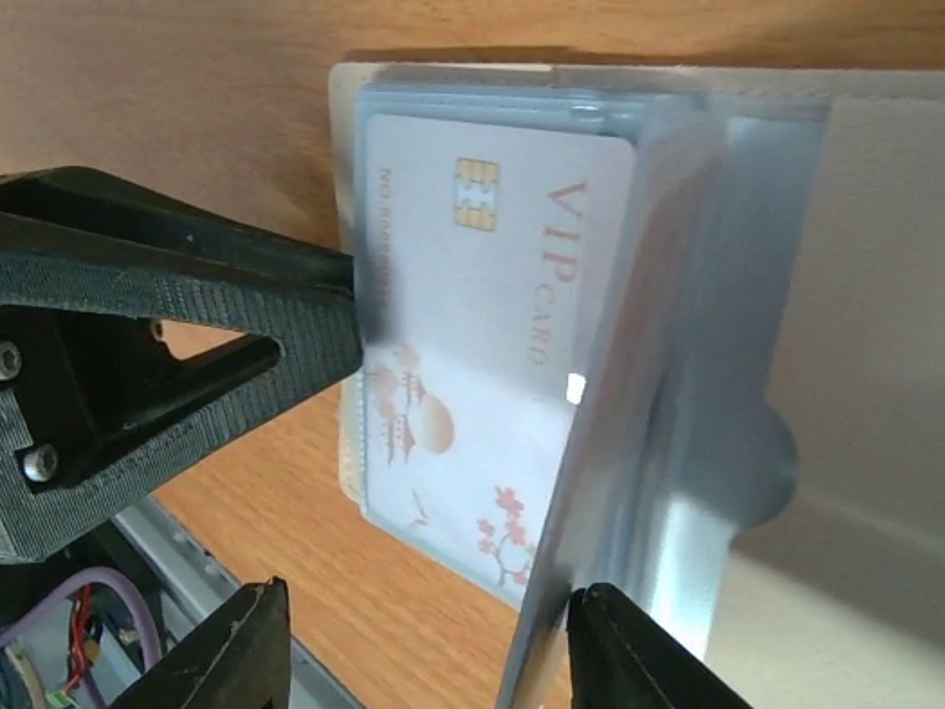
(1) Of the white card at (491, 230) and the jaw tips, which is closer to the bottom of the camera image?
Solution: The jaw tips are nearer the bottom of the camera image than the white card at (491, 230).
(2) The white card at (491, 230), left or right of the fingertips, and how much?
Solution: To line the gripper up with the white card at (491, 230), it needs to move 1.0 cm right.
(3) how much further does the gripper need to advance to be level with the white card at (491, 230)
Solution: Looking down the gripper's axis, the fingertips are behind the white card at (491, 230) by 4.4 cm.
